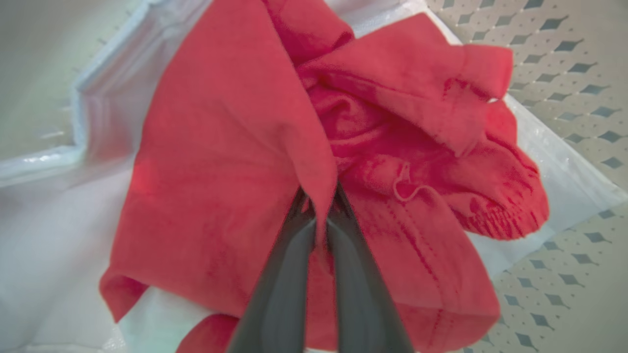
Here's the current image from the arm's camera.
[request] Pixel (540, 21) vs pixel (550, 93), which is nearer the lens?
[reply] It looks like pixel (540, 21) is nearer.
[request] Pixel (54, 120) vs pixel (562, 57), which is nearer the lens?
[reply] It looks like pixel (562, 57) is nearer.
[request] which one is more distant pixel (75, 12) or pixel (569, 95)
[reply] It would be pixel (75, 12).
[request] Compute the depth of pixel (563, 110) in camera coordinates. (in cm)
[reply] Close to 13.3cm.
